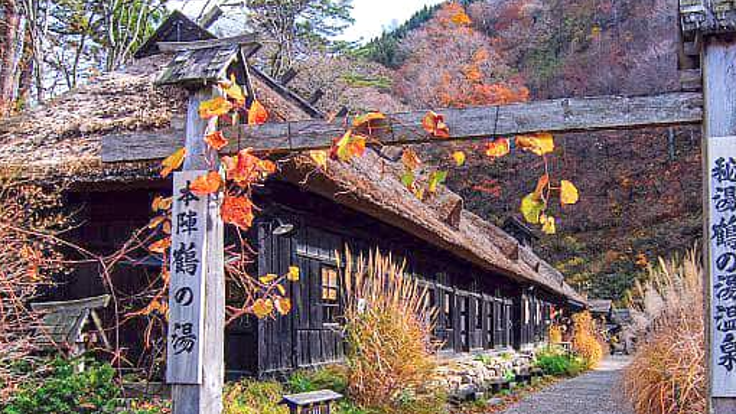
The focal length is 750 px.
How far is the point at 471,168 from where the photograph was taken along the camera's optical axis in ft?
129

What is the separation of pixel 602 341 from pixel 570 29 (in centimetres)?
3004

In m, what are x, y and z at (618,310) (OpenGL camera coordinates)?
(11.21, -4.65, -32.68)

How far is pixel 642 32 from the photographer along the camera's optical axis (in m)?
46.8

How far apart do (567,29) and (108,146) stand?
50.7 meters

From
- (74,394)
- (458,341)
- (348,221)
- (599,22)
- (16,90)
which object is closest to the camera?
(74,394)

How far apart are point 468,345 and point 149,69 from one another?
7.76 m

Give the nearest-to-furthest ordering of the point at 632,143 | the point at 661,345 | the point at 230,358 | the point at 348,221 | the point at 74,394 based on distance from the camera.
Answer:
the point at 74,394 → the point at 661,345 → the point at 230,358 → the point at 348,221 → the point at 632,143

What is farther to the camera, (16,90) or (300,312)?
(16,90)

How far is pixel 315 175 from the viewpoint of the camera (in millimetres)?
6962

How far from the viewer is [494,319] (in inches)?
687

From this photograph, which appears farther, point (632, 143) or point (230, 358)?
point (632, 143)

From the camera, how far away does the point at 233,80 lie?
4.77 m

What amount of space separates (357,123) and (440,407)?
4520mm

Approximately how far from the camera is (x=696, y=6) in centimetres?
359

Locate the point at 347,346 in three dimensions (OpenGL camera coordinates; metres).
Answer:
(-0.20, -1.37, -7.40)

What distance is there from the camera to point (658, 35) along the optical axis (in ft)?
148

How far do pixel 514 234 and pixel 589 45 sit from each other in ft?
91.0

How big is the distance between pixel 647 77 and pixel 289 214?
1380 inches

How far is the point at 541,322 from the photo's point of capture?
2371 centimetres

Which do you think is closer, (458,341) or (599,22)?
(458,341)

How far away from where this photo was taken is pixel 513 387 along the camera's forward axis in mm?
13882

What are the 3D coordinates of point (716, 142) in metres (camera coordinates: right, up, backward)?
(1.66, 0.31, -3.45)
